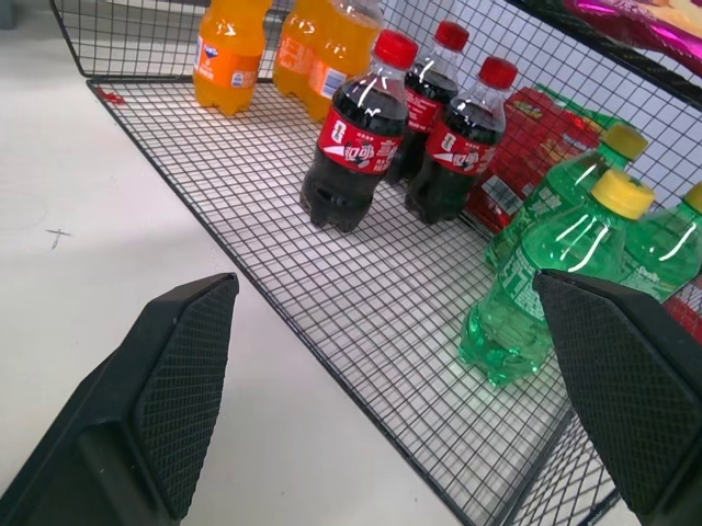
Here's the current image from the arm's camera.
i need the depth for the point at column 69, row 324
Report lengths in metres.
0.228 m
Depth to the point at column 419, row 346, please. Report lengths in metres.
0.316 m
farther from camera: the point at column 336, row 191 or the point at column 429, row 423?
the point at column 336, row 191
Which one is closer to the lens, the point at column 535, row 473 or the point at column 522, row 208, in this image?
the point at column 535, row 473
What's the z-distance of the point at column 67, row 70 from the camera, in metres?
0.396 m
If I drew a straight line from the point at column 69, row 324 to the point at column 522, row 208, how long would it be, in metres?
0.354 m
